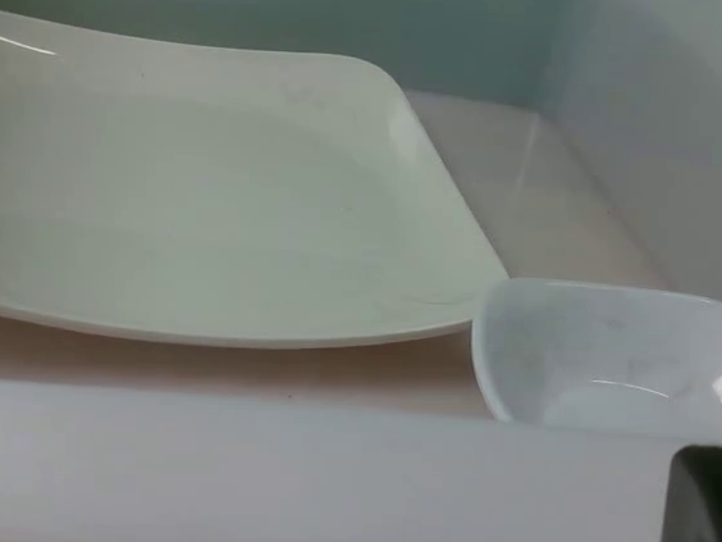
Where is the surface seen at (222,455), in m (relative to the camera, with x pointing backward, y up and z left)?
(-0.150, -0.024, 0.018)

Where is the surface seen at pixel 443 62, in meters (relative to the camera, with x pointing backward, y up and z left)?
(-0.631, 0.114, -0.045)

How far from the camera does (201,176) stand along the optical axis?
49.1 centimetres

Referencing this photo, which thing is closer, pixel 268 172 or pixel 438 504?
pixel 438 504

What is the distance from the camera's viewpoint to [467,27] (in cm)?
62.2

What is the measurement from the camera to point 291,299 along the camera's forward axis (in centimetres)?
42.7

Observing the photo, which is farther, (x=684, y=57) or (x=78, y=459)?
(x=684, y=57)

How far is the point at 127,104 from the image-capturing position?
1.740 feet

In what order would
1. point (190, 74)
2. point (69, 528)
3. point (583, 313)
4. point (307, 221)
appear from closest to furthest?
point (69, 528) < point (583, 313) < point (307, 221) < point (190, 74)

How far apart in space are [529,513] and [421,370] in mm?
261

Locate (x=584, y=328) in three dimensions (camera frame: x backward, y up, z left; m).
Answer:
(-0.407, -0.020, -0.078)

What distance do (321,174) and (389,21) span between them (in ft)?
0.456

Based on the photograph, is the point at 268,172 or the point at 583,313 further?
the point at 268,172

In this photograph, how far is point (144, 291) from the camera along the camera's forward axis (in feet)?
1.342

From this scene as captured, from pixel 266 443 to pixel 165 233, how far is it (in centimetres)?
30.3

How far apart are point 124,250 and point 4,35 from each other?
6.68 inches

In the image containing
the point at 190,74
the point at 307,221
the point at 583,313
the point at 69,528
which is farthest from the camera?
the point at 190,74

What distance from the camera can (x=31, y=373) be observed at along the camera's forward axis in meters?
0.363

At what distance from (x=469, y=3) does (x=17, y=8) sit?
23.7 centimetres

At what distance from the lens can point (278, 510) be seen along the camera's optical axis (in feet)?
0.473

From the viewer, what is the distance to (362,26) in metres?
0.615

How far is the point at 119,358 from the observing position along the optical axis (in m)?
0.379
